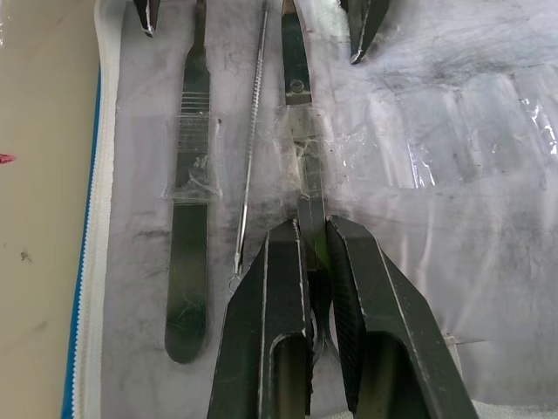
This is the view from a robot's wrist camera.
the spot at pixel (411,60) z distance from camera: 0.123 m
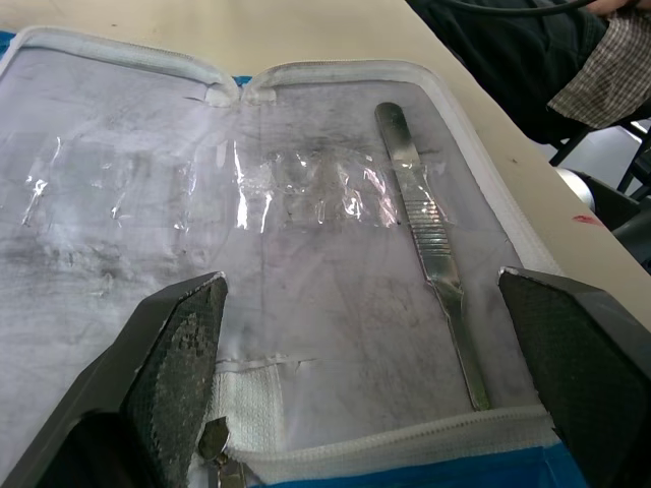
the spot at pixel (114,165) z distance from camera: 0.122 m
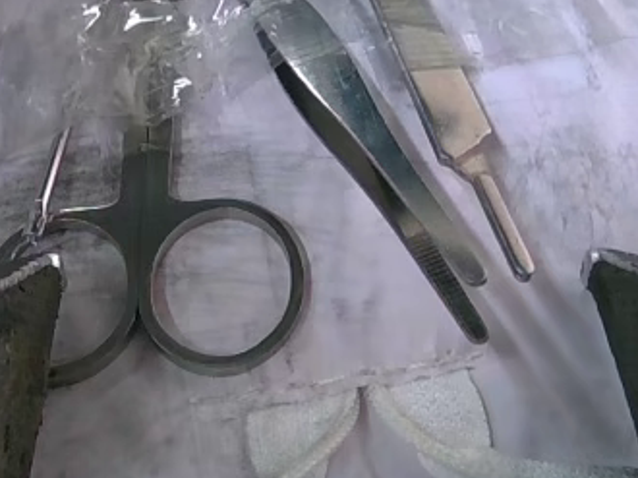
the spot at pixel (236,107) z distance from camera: 0.120 m
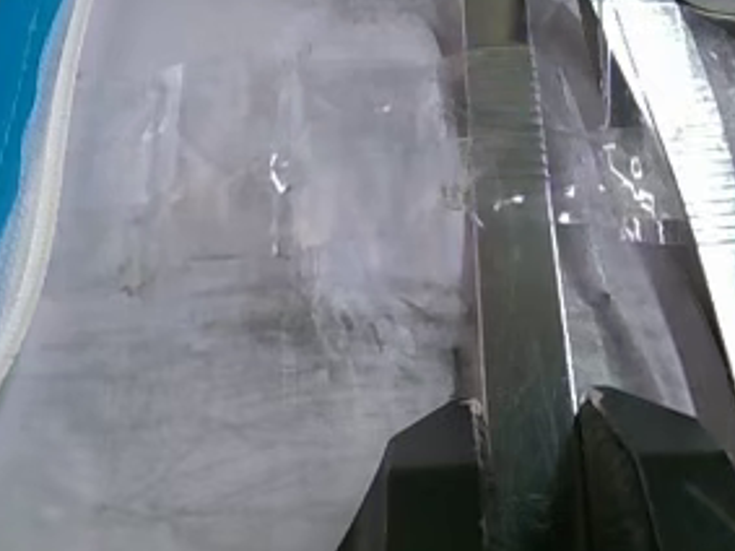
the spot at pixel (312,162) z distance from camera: 0.131 m
